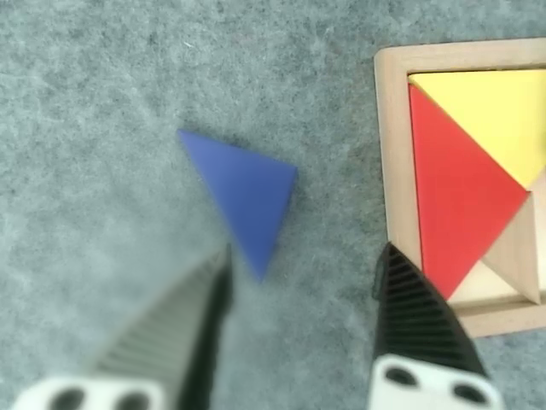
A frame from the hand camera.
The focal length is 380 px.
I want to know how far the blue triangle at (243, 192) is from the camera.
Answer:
14.7 cm.
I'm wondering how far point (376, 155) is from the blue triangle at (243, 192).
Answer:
6.0 cm.
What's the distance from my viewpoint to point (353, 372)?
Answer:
16.4 cm.
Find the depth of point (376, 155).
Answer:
16.3 cm.
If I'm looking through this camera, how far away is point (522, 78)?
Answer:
16.0 cm.
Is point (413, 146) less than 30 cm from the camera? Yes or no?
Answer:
Yes.
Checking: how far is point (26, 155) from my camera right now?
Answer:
14.7 cm.
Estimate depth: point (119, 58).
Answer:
15.0 cm.
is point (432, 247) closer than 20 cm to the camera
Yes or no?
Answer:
Yes.
